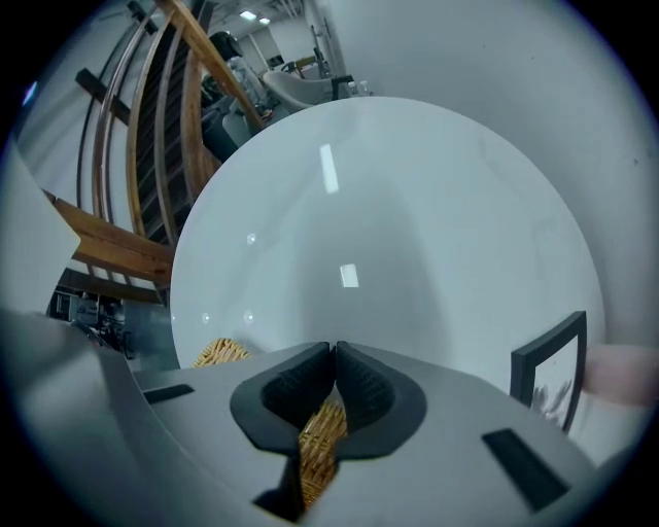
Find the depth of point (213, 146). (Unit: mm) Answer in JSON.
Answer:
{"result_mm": 1038}
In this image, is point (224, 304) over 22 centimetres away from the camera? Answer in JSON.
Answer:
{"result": false}
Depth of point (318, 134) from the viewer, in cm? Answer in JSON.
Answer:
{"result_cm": 18.8}
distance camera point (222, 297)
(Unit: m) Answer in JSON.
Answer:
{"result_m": 0.161}
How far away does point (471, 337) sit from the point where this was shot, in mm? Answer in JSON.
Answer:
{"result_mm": 93}
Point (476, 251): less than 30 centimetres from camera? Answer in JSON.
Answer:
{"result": true}
